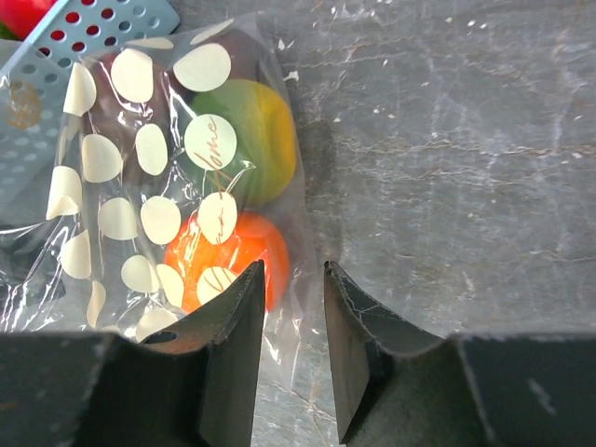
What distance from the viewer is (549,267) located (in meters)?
0.21

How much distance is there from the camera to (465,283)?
22.4 centimetres

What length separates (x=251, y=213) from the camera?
0.652 ft

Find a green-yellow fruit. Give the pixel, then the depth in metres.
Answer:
[256, 140], 0.186 metres

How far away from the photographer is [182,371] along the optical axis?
0.153ft

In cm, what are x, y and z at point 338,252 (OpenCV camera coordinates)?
(2.7, 1.9, 24.6)

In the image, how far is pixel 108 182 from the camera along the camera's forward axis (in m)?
0.21

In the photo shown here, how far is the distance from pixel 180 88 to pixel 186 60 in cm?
1.5

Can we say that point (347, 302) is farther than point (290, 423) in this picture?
No

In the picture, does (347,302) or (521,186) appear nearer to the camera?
(347,302)

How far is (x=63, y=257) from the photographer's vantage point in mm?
209

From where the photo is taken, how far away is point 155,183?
204mm

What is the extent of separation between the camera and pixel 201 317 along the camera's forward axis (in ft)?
0.29

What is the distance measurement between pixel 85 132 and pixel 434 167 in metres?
0.21

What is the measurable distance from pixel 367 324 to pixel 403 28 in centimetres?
22.2

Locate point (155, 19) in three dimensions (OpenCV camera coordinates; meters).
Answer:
(-0.103, -0.149, 0.260)

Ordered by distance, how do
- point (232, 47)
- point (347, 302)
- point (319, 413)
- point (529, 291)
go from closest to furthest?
point (347, 302), point (232, 47), point (529, 291), point (319, 413)

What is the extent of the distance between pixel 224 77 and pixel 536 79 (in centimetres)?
18.3
